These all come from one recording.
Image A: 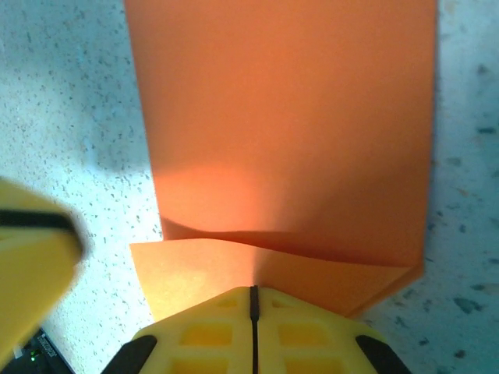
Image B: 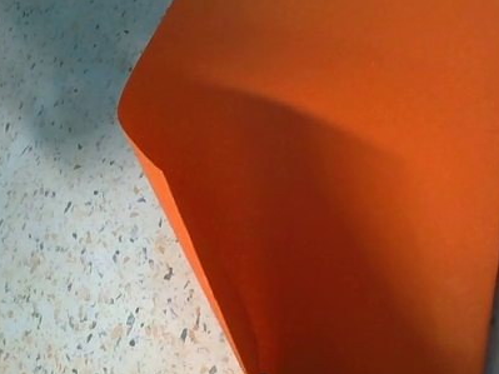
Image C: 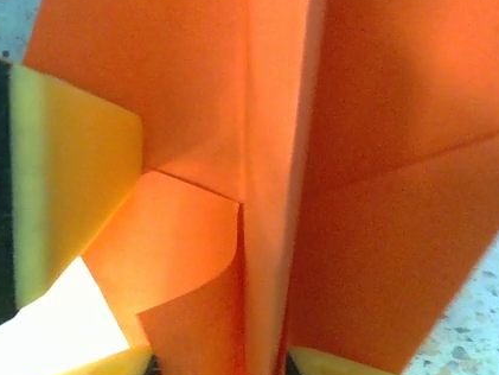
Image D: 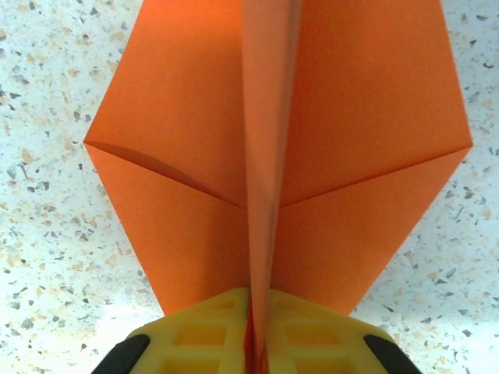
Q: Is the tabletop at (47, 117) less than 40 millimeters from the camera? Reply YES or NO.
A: NO.
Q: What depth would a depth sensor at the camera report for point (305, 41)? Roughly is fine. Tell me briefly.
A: 74 millimeters, roughly.
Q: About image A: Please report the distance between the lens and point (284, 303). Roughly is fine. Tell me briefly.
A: Maybe 78 millimeters.
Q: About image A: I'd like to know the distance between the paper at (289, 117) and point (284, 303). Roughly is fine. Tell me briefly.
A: 47 millimeters
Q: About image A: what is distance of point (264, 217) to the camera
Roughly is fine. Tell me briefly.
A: Maybe 89 millimeters.
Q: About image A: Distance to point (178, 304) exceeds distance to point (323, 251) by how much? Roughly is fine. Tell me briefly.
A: Approximately 49 millimeters.
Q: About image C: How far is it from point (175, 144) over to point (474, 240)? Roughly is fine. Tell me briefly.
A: Looks like 62 millimeters.
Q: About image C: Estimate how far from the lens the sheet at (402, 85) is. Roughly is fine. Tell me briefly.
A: Around 89 millimeters.
